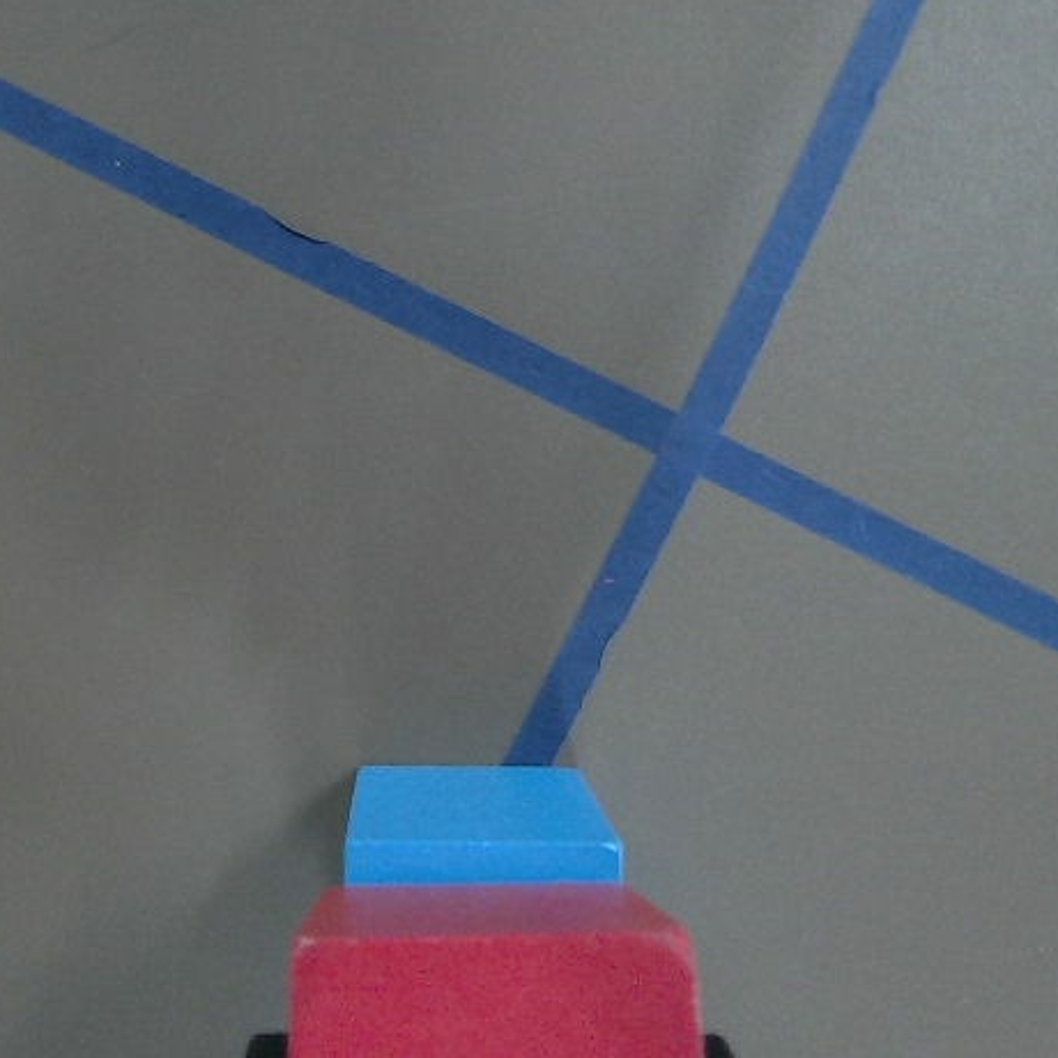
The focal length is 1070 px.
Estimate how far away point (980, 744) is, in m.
0.232
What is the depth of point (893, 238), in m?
0.228
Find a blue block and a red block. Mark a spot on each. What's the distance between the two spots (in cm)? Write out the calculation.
Blue block: pixel (428, 826), depth: about 18.5 cm
Red block: pixel (408, 971), depth: about 13.7 cm
Offset in the image plane: about 0.6 cm
Depth offset = 18.5 - 13.7 = 4.8 cm
Distance = sqrt(offset in the image plane^2 + depth offset^2) = sqrt(0.6^2 + 4.8^2) = 4.8 cm
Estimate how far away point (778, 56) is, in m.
0.227
